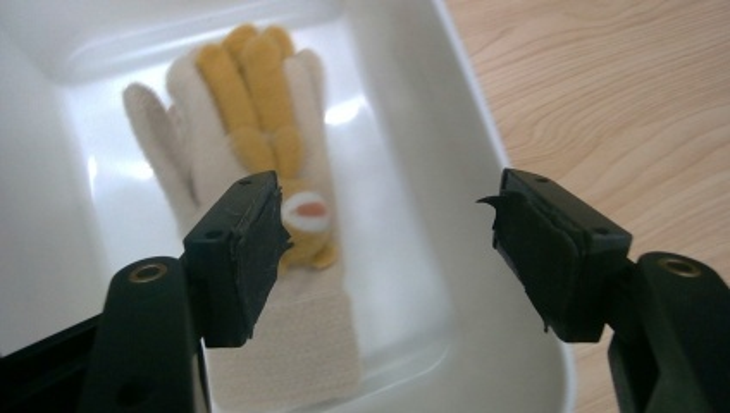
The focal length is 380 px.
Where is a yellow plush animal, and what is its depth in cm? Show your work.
Location: (240, 64)
Edge pixels: (234, 31), (332, 262)
Size in the image = √((332 − 234)² + (262 − 31)²) = 251 px
Physical size ≈ 13.7 cm
Distance = focal length × physical size / size in the image = 380 × 13.7 / 251 = 20.7 cm
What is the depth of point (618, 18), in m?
0.277
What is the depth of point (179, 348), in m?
0.054
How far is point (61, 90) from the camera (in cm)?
22.3
